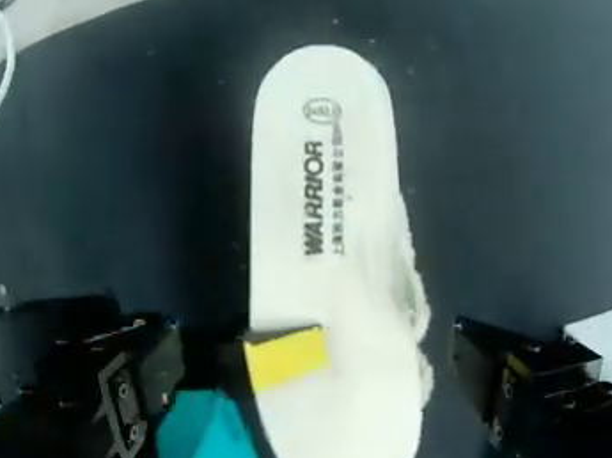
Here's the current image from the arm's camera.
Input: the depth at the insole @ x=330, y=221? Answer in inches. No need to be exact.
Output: The camera is 7 inches from the insole @ x=330, y=221.
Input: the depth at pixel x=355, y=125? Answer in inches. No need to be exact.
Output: The camera is 7 inches from pixel x=355, y=125.
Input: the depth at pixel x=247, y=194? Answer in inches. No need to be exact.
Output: The camera is 13 inches from pixel x=247, y=194.
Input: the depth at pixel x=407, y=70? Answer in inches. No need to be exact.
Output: The camera is 12 inches from pixel x=407, y=70.
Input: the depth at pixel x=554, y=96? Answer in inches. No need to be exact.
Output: The camera is 11 inches from pixel x=554, y=96.
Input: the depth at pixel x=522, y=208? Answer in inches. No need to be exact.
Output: The camera is 12 inches from pixel x=522, y=208.
